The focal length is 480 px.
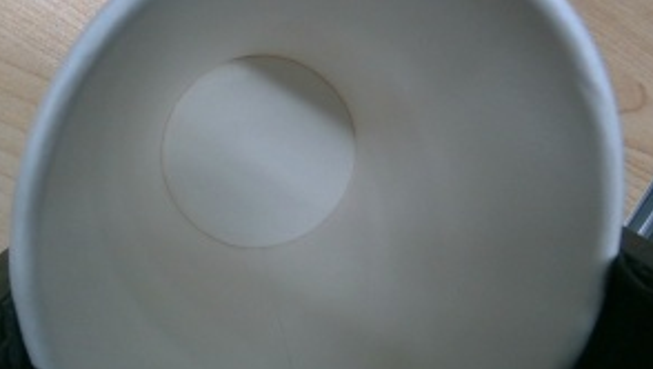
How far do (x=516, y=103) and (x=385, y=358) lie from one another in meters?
0.053

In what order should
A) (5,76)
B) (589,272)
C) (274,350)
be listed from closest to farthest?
(589,272), (274,350), (5,76)

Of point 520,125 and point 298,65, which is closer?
point 520,125

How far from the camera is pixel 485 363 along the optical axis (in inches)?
3.35

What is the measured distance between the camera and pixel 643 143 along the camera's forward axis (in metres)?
0.187

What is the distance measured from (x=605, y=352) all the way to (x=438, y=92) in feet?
0.169

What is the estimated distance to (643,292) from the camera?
0.071 metres

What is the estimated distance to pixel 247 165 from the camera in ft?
0.469

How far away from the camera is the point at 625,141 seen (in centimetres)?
18.6

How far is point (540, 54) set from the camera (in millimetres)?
74

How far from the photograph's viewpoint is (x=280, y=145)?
14.4cm

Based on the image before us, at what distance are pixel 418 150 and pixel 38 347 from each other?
0.271 feet

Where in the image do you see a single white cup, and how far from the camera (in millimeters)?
(260, 150), 143 millimeters

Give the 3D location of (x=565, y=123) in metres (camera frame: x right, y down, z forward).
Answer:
(0.036, -0.009, 0.077)

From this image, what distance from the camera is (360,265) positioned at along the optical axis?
0.123 m

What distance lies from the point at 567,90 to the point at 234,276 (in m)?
0.087

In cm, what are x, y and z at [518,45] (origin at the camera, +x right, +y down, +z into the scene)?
(2.8, -2.1, 7.5)

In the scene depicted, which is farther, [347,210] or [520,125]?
[347,210]
